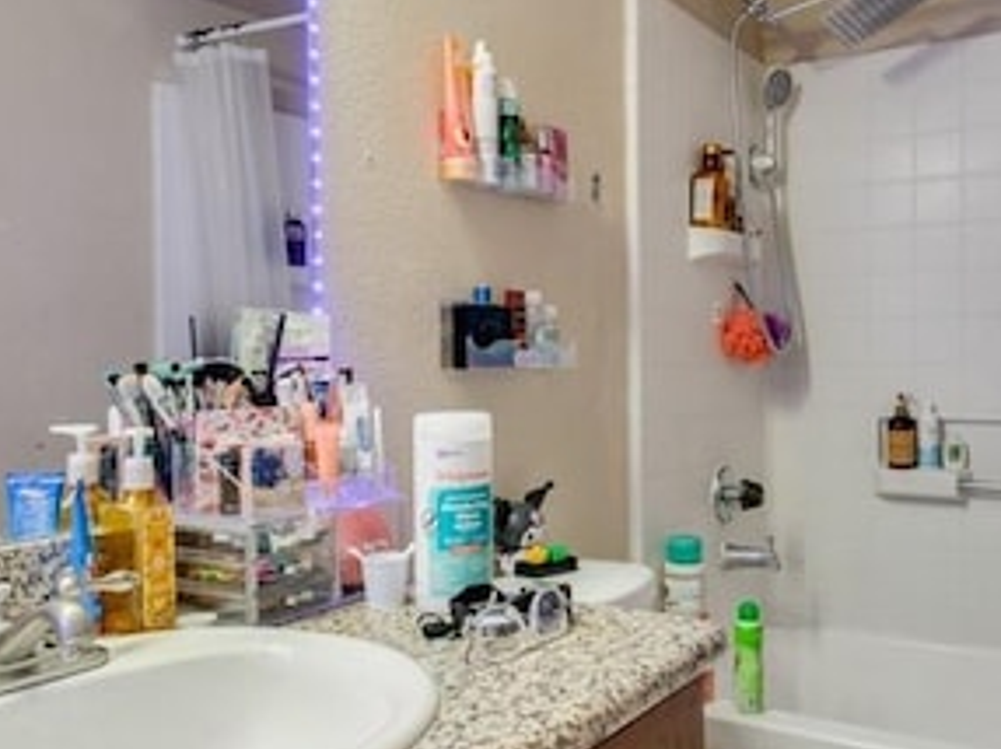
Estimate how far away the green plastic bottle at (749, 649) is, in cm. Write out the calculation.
Edge pixels: (746, 598), (748, 714)
Physical span: about 22.6 cm
Span in pixels = sqrt((748 - 746)^2 + (714 - 598)^2) = 116 px
Focal length: about 950 px
Distance from the camera = focal length * physical span / span in pixels = 950 * 22.6 / 116 = 185.1 cm
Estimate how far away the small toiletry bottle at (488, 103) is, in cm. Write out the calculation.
Edge pixels: (485, 41), (484, 182)
Physical span: about 22.1 cm
Span in pixels = sqrt((485 - 484)^2 + (182 - 41)^2) = 141 px
Distance from the camera = focal length * physical span / span in pixels = 950 * 22.1 / 141 = 148.9 cm
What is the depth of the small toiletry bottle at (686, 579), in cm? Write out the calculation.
Edge pixels: (683, 532), (683, 614)
Physical span: about 15.9 cm
Span in pixels = 614 - 532 = 82 px
Distance from the camera = focal length * physical span / span in pixels = 950 * 15.9 / 82 = 184.2 cm
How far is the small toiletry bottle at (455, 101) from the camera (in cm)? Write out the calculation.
Edge pixels: (452, 38), (459, 180)
Physical span: about 22.0 cm
Span in pixels = sqrt((459 - 452)^2 + (180 - 38)^2) = 142 px
Distance from the camera = focal length * physical span / span in pixels = 950 * 22.0 / 142 = 147.2 cm
